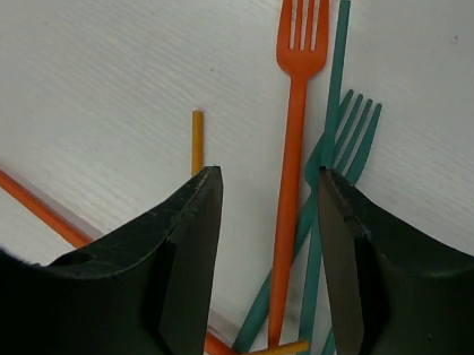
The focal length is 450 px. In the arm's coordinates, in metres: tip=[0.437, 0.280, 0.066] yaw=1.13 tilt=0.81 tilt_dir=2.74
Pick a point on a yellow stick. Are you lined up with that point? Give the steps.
Yellow stick: pixel (197, 141)
Where the gripper would land if lowered straight down: (275, 153)
Offset right in the picture ≈ -0.036 m
Offset up in the picture ≈ 0.005 m
Picture right, in the arm's axes = (cos(yaw), sin(yaw)) = (cos(1.13), sin(1.13)) = (0.427, 0.904)
Picture up, in the arm's axes = (-sin(yaw), cos(yaw)) = (-0.904, 0.427)
Move = offset right × picture right + offset up × picture up = -0.036 × (0.427, 0.904) + 0.005 × (-0.904, 0.427) = (-0.020, -0.030) m
New position = tip + move = (0.437, 0.280) + (-0.020, -0.030) = (0.417, 0.250) m
Distance to move = √((-0.020)² + (-0.030)²) = 0.036 m
Lined up (within 0.02 m)? 0.036 ≥ 0.02, so no
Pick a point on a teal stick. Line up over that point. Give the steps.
Teal stick: pixel (336, 66)
Where the gripper would land if lowered straight down: (275, 153)
Offset right in the picture ≈ 0.028 m
Offset up in the picture ≈ 0.040 m
Picture right, in the arm's axes = (cos(yaw), sin(yaw)) = (cos(1.13), sin(1.13)) = (0.427, 0.904)
Picture up, in the arm's axes = (-sin(yaw), cos(yaw)) = (-0.904, 0.427)
Move = offset right × picture right + offset up × picture up = 0.028 × (0.427, 0.904) + 0.040 × (-0.904, 0.427) = (-0.024, 0.042) m
New position = tip + move = (0.437, 0.280) + (-0.024, 0.042) = (0.413, 0.322) m
Distance to move = √((-0.024)² + 0.042²) = 0.048 m
Lined up to begin with (within 0.02 m)? 0.048 ≥ 0.02, so no
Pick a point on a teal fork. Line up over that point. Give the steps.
Teal fork: pixel (356, 128)
Where the gripper would land if lowered straight down: (275, 153)
Offset right in the picture ≈ 0.037 m
Offset up in the picture ≈ 0.012 m
Picture right, in the arm's axes = (cos(yaw), sin(yaw)) = (cos(1.13), sin(1.13)) = (0.427, 0.904)
Picture up, in the arm's axes = (-sin(yaw), cos(yaw)) = (-0.904, 0.427)
Move = offset right × picture right + offset up × picture up = 0.037 × (0.427, 0.904) + 0.012 × (-0.904, 0.427) = (0.005, 0.039) m
New position = tip + move = (0.437, 0.280) + (0.005, 0.039) = (0.442, 0.319) m
Distance to move = √(0.005² + 0.039²) = 0.039 m
Lined up to begin with (within 0.02 m)? 0.039 ≥ 0.02, so no
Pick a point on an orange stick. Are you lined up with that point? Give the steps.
Orange stick: pixel (0, 173)
Where the gripper would land if lowered straight down: (275, 153)
Offset right in the picture ≈ -0.133 m
Offset up in the picture ≈ -0.009 m
Picture right, in the arm's axes = (cos(yaw), sin(yaw)) = (cos(1.13), sin(1.13)) = (0.427, 0.904)
Picture up, in the arm's axes = (-sin(yaw), cos(yaw)) = (-0.904, 0.427)
Move = offset right × picture right + offset up × picture up = -0.133 × (0.427, 0.904) + (-0.009) × (-0.904, 0.427) = (-0.049, -0.124) m
New position = tip + move = (0.437, 0.280) + (-0.049, -0.124) = (0.388, 0.156) m
Distance to move = √((-0.049)² + (-0.124)²) = 0.133 m
Lined up (within 0.02 m)? 0.133 ≥ 0.02, so no
